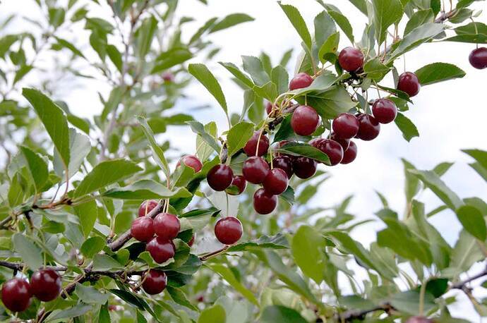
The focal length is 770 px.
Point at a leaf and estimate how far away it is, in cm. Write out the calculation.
Position in the image: (51, 120)
Edges: (33, 89), (68, 163)
Apparent size = sqrt((68 - 33)^2 + (163 - 89)^2) = 82 px
True size ≈ 4.6 cm
Distance = focal length * true size / apparent size = 770 * 4.6 / 82 = 43.2 cm
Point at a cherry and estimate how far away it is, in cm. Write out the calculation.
Position in the image: (46, 285)
Edges: (45, 269), (46, 301)
Apparent size = sqrt((46 - 45)^2 + (301 - 269)^2) = 32 px
True size ≈ 1.8 cm
Distance = focal length * true size / apparent size = 770 * 1.8 / 32 = 43.3 cm
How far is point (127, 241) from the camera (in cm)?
48.8
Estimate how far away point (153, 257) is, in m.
0.456
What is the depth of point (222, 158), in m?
0.484
